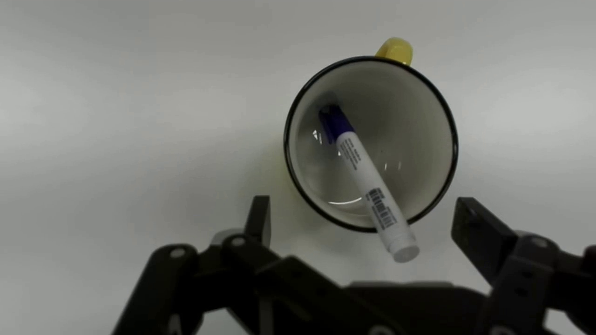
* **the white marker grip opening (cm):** 1.4
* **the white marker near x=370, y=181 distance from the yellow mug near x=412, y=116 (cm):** 5.4
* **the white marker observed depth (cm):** 18.4
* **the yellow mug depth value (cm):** 20.8
